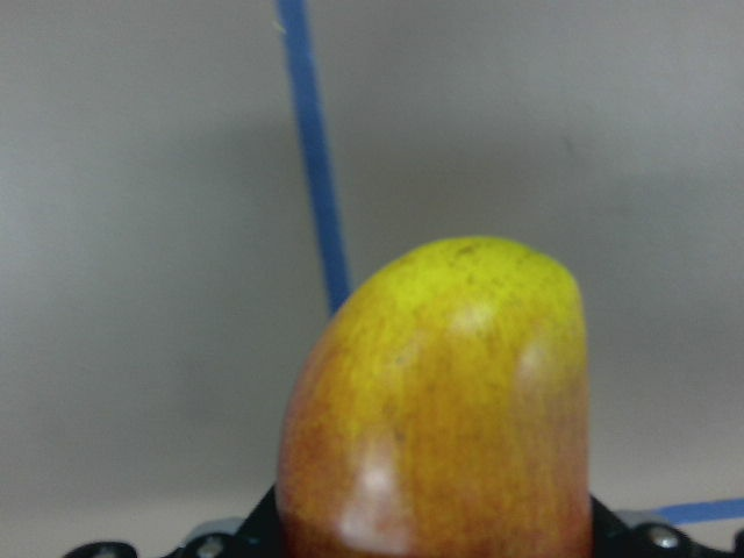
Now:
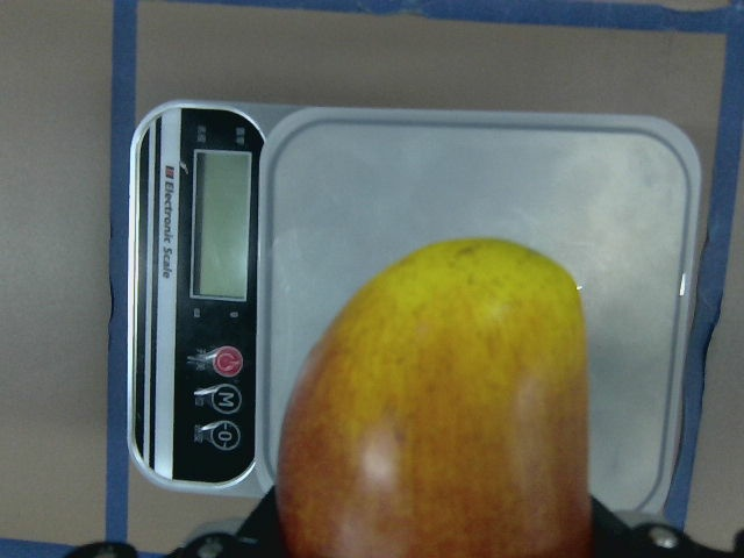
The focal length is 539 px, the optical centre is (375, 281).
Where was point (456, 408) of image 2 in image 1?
moved
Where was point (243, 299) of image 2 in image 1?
out of view
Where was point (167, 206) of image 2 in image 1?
out of view
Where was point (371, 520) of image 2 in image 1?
moved
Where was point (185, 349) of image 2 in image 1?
out of view
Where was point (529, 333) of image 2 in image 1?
moved
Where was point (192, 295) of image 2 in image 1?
out of view
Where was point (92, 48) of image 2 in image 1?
out of view
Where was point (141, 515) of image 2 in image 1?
out of view
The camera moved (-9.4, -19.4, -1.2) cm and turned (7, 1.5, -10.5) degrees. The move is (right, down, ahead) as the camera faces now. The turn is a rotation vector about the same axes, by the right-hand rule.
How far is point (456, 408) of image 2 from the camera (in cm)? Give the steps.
In image 1: it moved, so can't triangulate
Depth ≈ 10.6 cm
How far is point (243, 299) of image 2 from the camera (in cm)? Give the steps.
In image 1: out of view, so can't triangulate
Depth ≈ 20.1 cm
